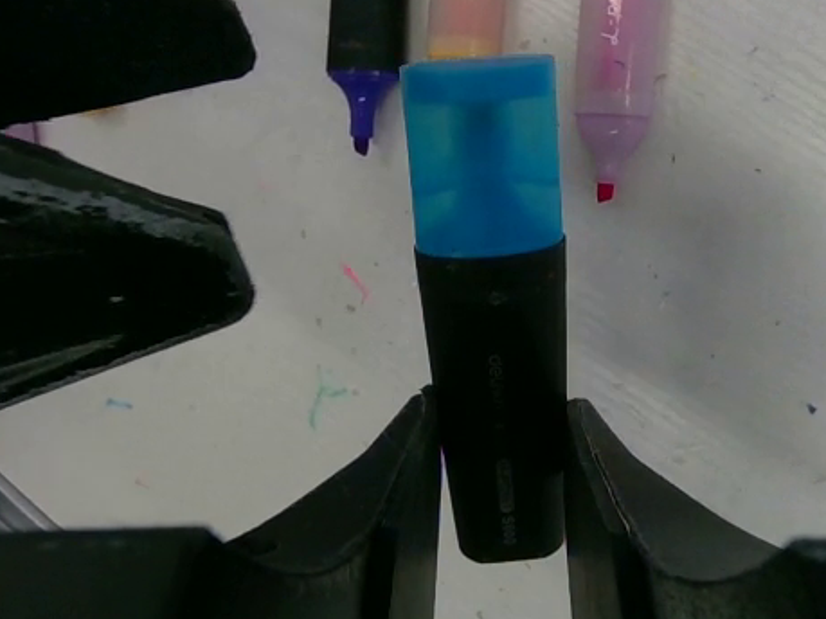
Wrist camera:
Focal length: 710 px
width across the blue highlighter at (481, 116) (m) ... 0.026
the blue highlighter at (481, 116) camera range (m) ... 0.113
